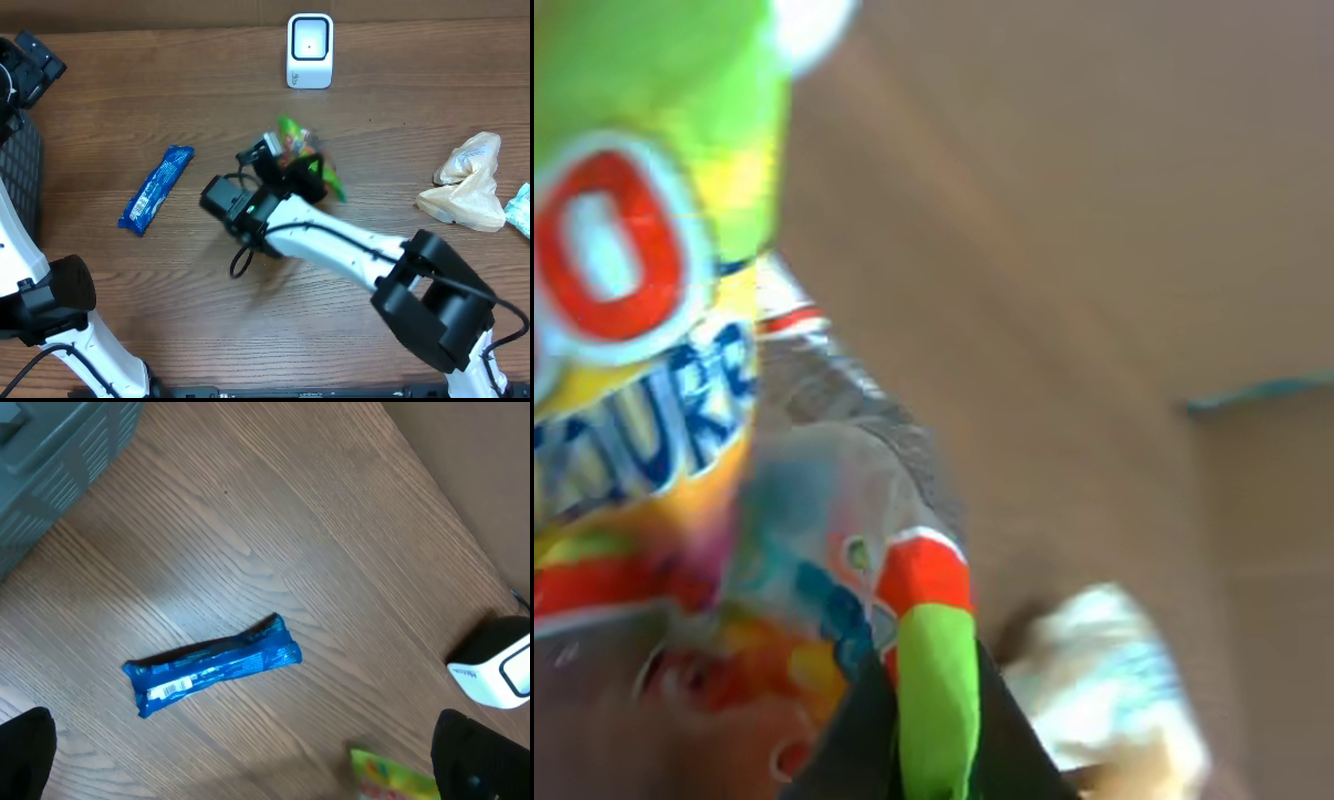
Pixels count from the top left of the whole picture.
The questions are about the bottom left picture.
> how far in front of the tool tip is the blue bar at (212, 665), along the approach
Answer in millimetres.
248 mm.
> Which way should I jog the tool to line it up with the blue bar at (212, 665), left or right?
left
